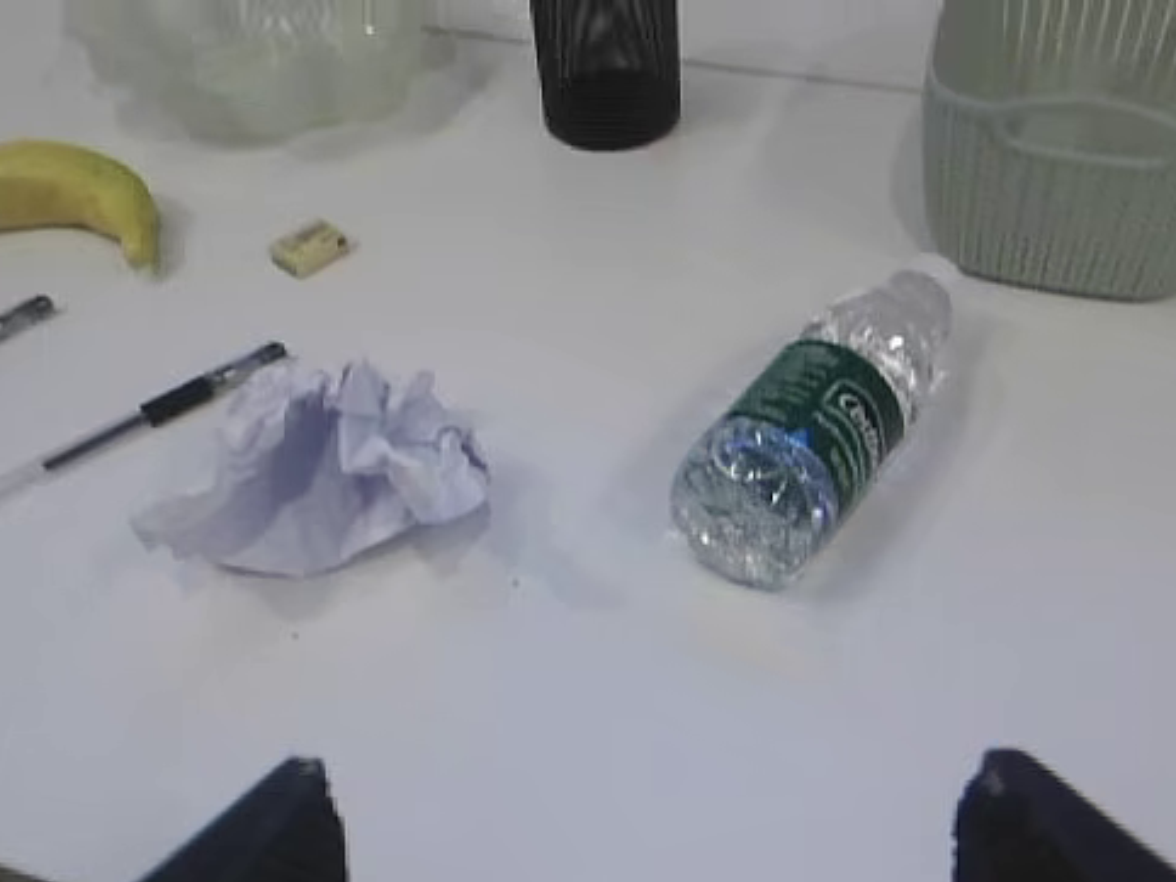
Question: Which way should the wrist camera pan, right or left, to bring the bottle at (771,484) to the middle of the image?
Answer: Right.

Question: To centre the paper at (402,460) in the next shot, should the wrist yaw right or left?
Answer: Left.

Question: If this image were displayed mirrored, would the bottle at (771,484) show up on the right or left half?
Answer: Left.

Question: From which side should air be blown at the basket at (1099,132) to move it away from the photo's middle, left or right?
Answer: Left.

